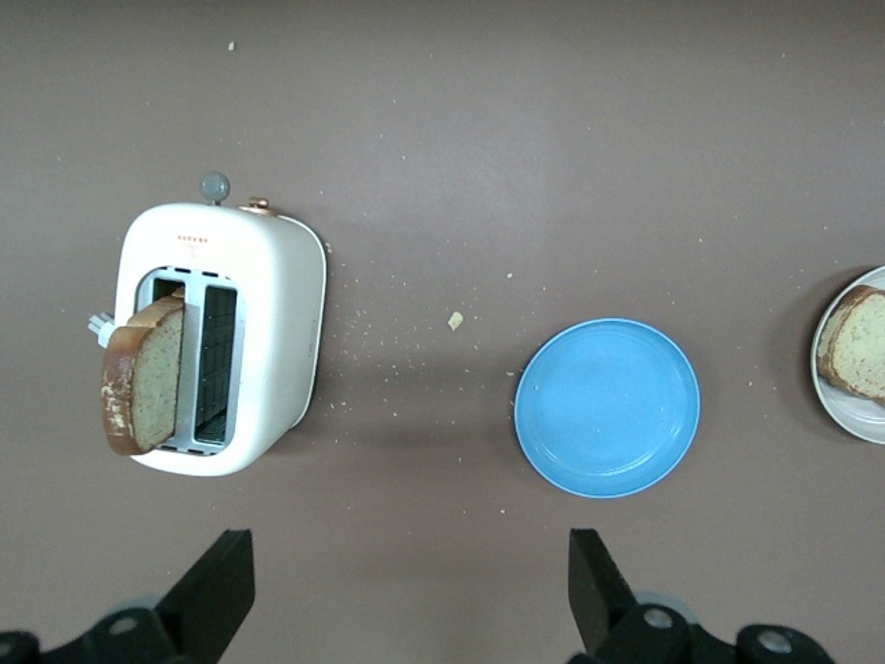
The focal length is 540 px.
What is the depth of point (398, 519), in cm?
61.4
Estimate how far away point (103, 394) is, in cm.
35.6
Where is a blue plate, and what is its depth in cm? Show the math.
Pixel: (606, 414)
Endpoints: (515, 408), (699, 408)
Apparent size = 699 − 515 = 184 px
Real size ≈ 19.6 cm
Depth = focal length × real size ÷ apparent size = 540 × 19.6 ÷ 184 = 57.5 cm
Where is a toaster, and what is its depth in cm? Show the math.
Pixel: (246, 263)
Endpoints: (188, 473), (222, 176)
Apparent size = √((222 − 188)² + (473 − 176)²) = 299 px
Real size ≈ 24.1 cm
Depth = focal length × real size ÷ apparent size = 540 × 24.1 ÷ 299 = 43.5 cm
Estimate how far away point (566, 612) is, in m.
0.629
